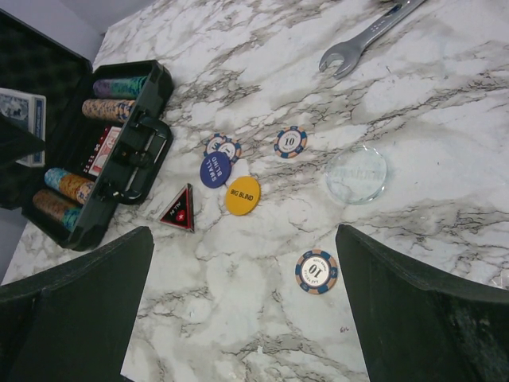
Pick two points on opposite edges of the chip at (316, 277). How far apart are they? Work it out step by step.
Physical size ≈ 4.0 cm
Edge pixels: (316, 249), (316, 294)
Apparent size = 294 − 249 = 45 px
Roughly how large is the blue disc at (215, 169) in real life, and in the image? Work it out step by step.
Physical size ≈ 4.7 cm
Edge pixels: (209, 187), (221, 152)
Apparent size = √((221 − 209)² + (187 − 152)²) = 37 px
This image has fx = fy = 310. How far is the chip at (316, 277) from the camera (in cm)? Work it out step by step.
Depth = focal length × physical size ÷ apparent size = 310 × 4.0 ÷ 45 = 27.6 cm
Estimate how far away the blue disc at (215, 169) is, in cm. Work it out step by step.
Depth = focal length × physical size ÷ apparent size = 310 × 4.7 ÷ 37 = 39.4 cm
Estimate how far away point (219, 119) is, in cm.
43.8
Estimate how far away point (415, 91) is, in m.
0.298
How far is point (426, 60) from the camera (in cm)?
30.3
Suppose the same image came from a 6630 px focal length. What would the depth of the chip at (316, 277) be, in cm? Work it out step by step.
Depth = focal length × physical size ÷ apparent size = 6630 × 4.0 ÷ 45 = 589.3 cm
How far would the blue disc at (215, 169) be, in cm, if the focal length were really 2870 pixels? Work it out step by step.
Depth = focal length × physical size ÷ apparent size = 2870 × 4.7 ÷ 37 = 364.6 cm
